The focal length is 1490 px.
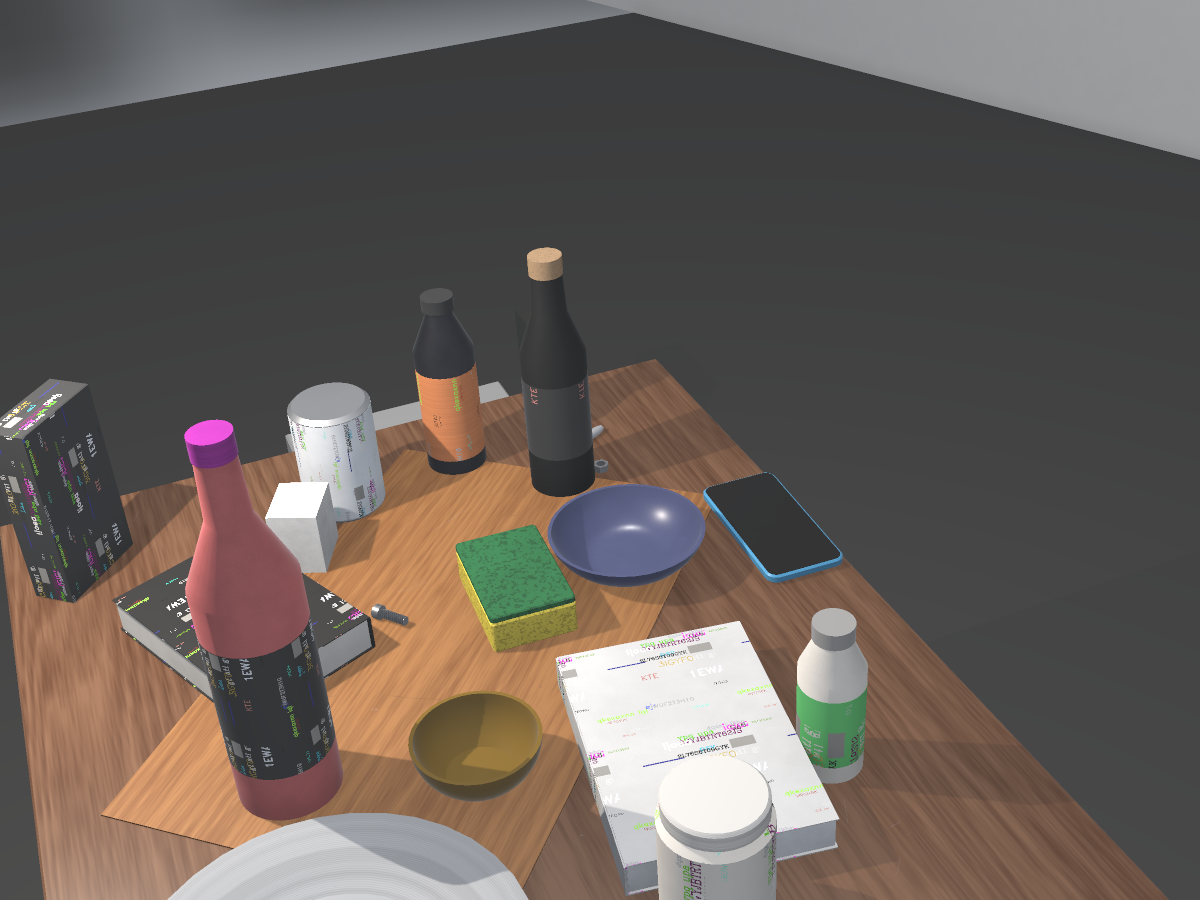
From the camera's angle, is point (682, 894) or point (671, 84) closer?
point (682, 894)

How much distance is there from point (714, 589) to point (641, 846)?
314 mm

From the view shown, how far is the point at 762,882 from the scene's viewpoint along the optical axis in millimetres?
879

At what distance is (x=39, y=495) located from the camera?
1.223 metres

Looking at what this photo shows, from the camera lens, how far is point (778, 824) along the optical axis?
38.93 inches

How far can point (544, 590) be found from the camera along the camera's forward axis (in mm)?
1201

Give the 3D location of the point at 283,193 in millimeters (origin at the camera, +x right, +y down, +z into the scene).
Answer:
(-958, -776, 4510)

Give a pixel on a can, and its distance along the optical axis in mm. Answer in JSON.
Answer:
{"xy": [338, 447], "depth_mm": 1314}

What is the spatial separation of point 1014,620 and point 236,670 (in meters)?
1.939

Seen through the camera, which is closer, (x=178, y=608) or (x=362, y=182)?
(x=178, y=608)

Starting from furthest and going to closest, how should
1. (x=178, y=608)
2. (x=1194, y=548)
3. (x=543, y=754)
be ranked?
(x=1194, y=548)
(x=178, y=608)
(x=543, y=754)

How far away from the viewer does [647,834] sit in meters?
0.988

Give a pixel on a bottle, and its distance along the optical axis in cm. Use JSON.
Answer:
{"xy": [555, 385], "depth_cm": 131.2}

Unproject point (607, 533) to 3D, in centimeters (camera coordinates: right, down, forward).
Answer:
(0.7, 7.4, 131.4)

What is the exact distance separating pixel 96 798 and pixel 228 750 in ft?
0.410

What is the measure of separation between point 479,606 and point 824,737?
318 millimetres

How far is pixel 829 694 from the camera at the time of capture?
3.319 ft

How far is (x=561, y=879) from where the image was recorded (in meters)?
0.997

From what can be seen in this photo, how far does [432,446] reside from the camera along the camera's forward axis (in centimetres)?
140.9
